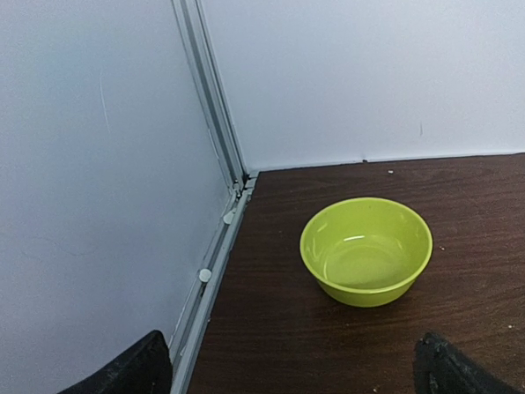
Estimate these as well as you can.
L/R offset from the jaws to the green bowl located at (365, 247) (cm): right by 7.2
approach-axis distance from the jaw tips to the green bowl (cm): 17.8
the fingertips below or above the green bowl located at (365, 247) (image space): below
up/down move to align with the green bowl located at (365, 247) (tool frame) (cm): down by 7.4
